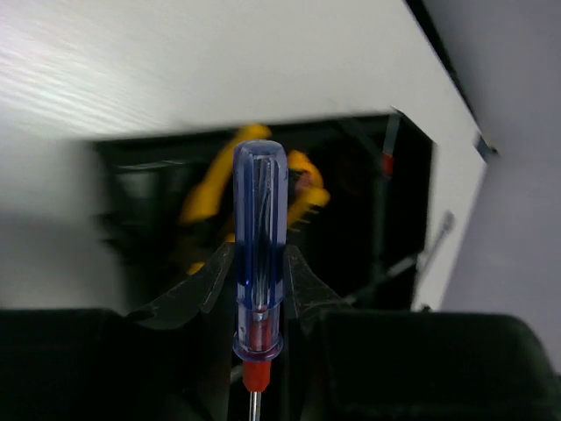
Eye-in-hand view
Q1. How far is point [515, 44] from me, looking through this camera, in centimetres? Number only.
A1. 49.7

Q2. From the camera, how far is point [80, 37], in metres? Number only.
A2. 0.211

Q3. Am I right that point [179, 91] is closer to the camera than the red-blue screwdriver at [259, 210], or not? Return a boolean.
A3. False

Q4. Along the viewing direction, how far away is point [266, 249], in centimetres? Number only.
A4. 12.2

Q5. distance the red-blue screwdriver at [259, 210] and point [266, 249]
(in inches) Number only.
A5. 0.6

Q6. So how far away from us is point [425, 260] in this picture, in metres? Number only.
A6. 0.687

